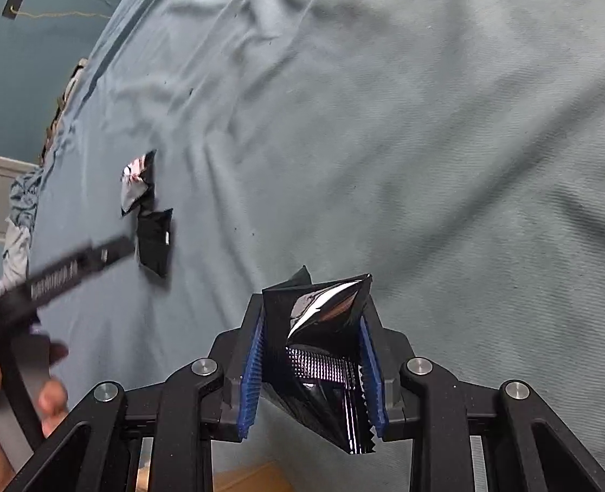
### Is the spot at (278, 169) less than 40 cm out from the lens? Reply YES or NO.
YES

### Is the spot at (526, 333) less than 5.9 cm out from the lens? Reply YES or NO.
NO

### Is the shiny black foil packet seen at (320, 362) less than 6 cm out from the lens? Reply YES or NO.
NO

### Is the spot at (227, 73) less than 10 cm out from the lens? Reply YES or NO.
NO

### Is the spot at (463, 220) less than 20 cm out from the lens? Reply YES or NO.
YES

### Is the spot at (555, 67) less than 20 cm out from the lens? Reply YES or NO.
YES

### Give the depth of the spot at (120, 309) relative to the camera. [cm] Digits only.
34.1

